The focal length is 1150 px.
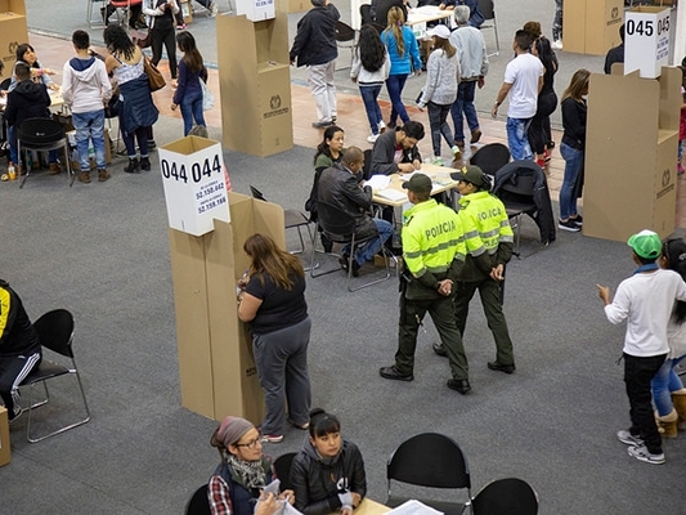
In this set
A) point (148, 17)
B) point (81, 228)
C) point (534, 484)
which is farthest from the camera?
point (148, 17)

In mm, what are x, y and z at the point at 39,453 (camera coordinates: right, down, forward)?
(-1900, 1228, 7207)

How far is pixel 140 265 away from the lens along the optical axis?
10048mm

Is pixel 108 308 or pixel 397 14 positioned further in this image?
pixel 397 14

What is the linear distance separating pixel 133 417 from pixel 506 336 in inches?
100

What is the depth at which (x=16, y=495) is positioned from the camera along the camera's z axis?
677 cm

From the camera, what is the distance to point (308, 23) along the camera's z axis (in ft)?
43.7

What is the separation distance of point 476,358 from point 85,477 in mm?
2843

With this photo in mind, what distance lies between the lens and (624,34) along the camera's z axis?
9982 mm

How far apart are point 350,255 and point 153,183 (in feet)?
11.7

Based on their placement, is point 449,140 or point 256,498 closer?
point 256,498

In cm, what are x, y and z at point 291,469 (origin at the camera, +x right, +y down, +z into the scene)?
(-24, 100, 544)

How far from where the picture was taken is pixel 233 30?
41.2ft

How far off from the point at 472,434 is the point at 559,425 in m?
0.55

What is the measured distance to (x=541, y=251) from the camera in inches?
393

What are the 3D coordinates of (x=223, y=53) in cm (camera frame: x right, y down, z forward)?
(-132, -225, 1270)

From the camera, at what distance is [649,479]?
21.8ft

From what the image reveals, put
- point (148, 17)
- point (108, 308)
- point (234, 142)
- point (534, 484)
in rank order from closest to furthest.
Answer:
point (534, 484), point (108, 308), point (234, 142), point (148, 17)

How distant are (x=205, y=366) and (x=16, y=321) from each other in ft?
4.02

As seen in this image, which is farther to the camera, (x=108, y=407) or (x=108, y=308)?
(x=108, y=308)

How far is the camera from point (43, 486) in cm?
684

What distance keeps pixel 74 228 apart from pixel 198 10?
10.4 m

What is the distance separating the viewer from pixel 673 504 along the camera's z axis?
641cm
